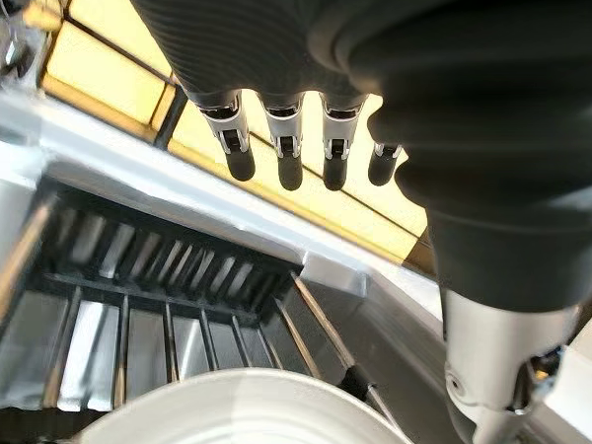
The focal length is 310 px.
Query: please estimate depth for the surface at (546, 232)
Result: about 0.05 metres
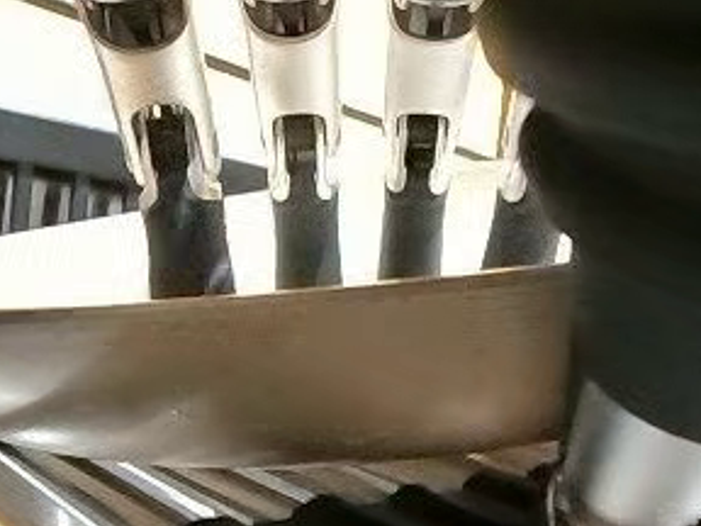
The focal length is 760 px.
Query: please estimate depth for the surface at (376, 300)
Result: about 0.10 metres
